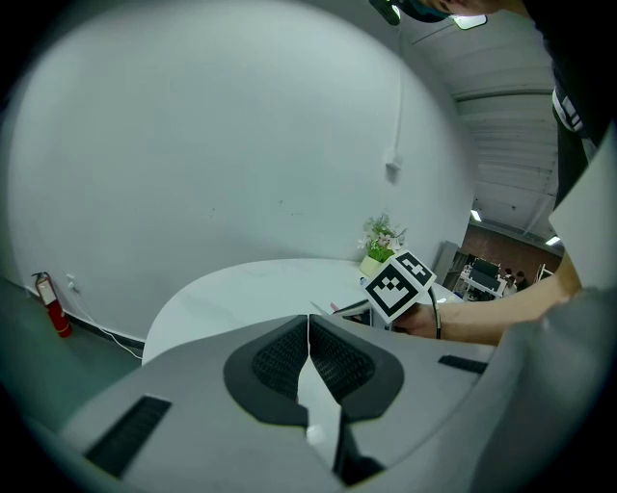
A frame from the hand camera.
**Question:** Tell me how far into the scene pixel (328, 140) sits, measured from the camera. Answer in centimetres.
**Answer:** 53.8 cm

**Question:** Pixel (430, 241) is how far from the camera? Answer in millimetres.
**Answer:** 1046 mm

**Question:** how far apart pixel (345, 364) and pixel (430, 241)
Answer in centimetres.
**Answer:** 144.7 cm

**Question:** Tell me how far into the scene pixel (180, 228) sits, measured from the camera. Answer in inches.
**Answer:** 17.7 in

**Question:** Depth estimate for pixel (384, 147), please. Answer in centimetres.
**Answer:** 63.4 cm

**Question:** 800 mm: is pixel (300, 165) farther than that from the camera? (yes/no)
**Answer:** No

